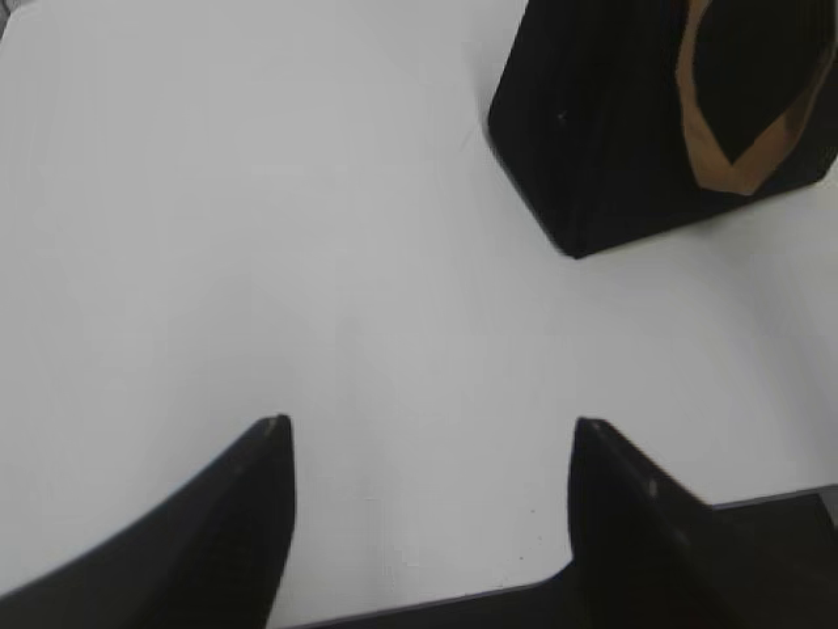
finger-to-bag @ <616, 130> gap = 34.2 cm.
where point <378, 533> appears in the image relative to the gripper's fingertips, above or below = Below.
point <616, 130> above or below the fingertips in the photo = Above.
